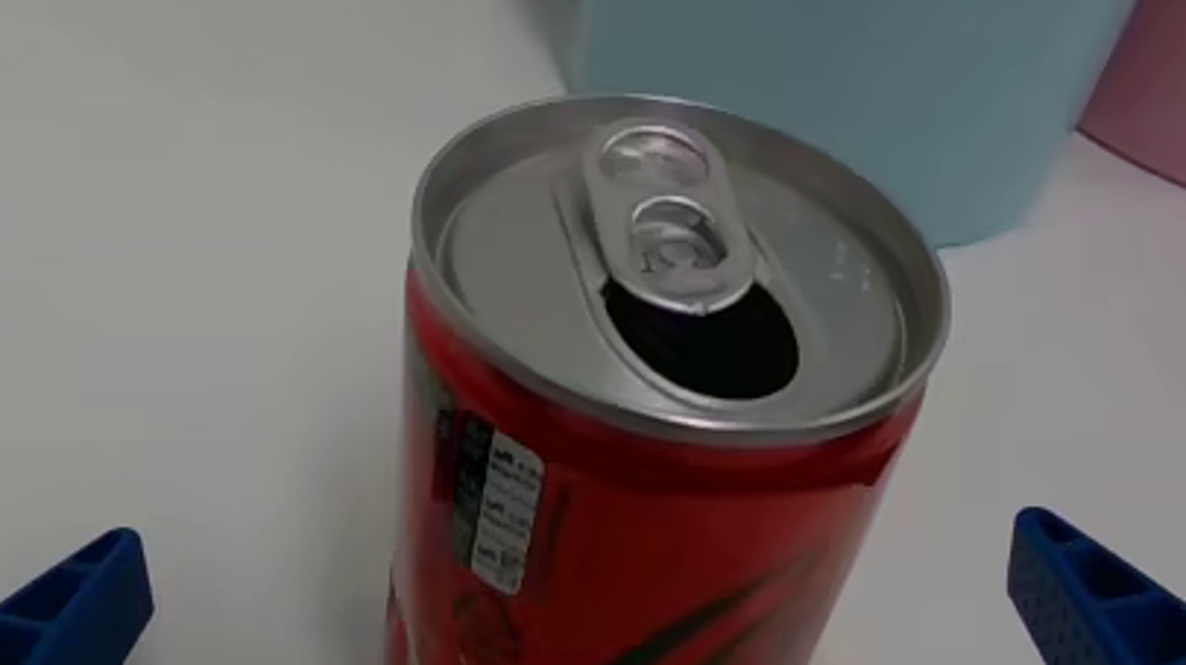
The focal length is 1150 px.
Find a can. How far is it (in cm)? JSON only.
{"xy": [645, 420], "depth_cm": 9.3}
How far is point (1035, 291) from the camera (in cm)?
30.2
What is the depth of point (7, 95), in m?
0.30
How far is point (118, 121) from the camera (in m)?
0.30
